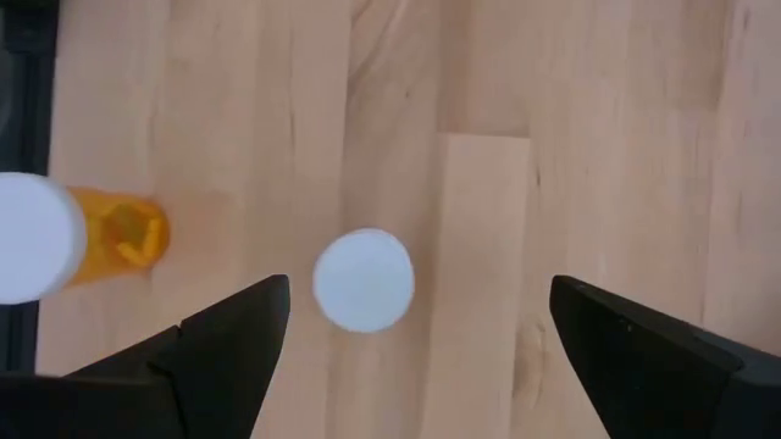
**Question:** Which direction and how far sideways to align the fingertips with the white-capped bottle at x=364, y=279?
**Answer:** 0.7 inches to the left

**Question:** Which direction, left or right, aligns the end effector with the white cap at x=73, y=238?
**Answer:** Left

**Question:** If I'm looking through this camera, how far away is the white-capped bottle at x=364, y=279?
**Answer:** Approx. 5.0 inches

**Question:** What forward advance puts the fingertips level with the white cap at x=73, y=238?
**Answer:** Approx. 1.1 inches

